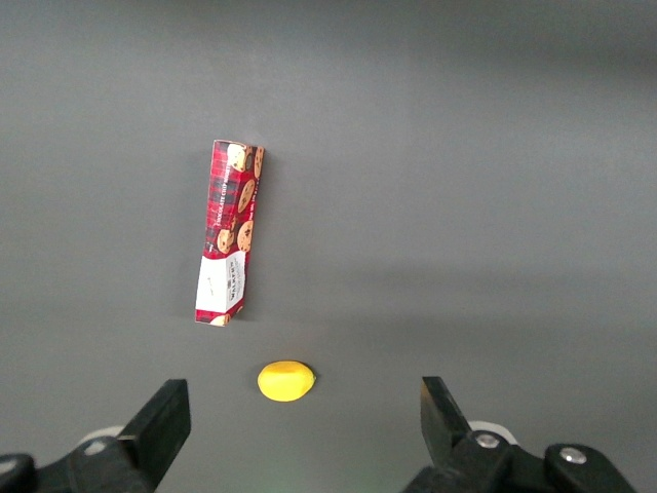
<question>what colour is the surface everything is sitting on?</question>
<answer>the surface is grey.</answer>
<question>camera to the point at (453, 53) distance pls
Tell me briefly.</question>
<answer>From where the picture was taken, the point at (453, 53) is about 20.0 inches away.</answer>
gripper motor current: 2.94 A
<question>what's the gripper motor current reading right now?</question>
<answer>it's 2.94 A</answer>
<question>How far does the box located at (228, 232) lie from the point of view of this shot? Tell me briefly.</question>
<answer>The estimated depth of the box located at (228, 232) from the camera is 19.2 inches.</answer>
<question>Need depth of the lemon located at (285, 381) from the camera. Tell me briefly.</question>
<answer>Measured from the camera, the lemon located at (285, 381) is 22.3 inches away.</answer>
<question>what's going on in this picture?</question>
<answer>a cookie box and a small yellow lemon-like object are lying on a plain surface, with two black gripper fingers poking in from the bottom corners.</answer>
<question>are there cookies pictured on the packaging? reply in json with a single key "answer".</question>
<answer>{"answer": "yes"}</answer>
